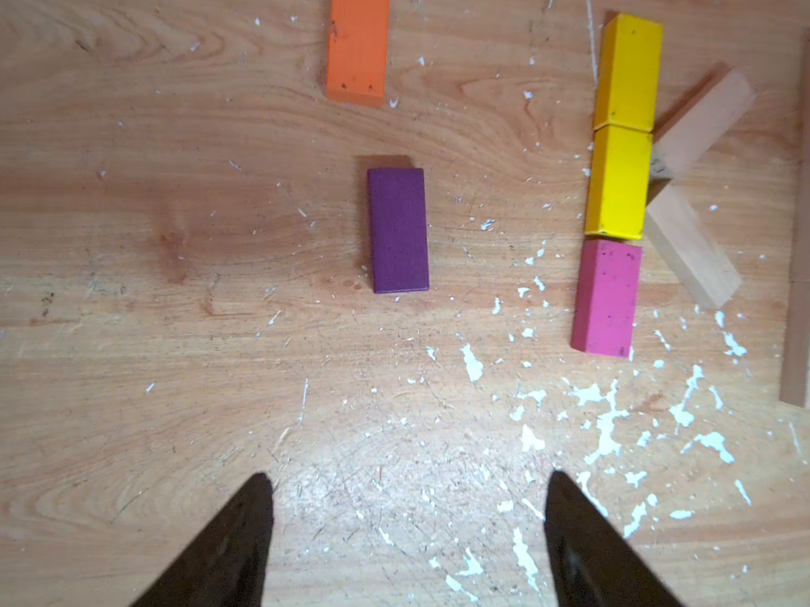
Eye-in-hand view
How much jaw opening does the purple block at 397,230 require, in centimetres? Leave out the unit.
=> 2.9
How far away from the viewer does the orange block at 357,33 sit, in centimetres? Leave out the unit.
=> 19.2
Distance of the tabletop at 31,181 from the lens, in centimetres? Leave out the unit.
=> 18.0
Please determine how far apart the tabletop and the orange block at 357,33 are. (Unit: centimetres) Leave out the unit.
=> 16.8
